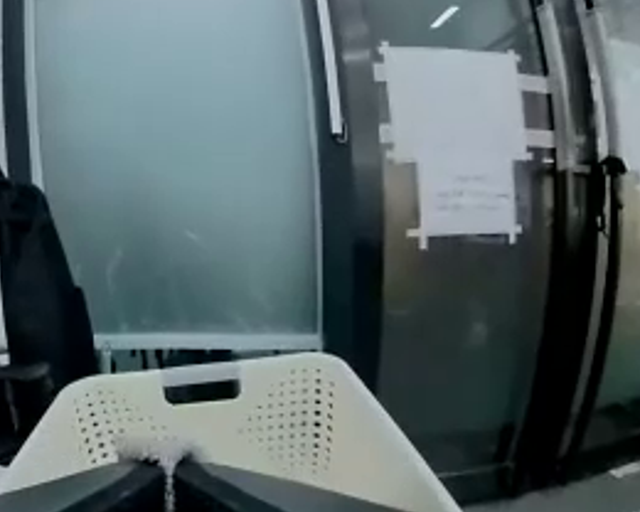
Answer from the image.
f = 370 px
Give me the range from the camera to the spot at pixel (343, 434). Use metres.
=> approx. 0.310 m
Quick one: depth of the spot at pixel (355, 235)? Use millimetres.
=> approx. 1075 mm
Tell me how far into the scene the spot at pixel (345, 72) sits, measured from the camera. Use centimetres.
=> approx. 99.7 cm
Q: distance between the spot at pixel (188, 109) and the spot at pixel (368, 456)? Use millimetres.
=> approx. 1030 mm
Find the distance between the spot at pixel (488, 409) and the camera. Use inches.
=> approx. 51.9 in
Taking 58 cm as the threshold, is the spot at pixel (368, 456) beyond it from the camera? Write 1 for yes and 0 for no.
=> 0
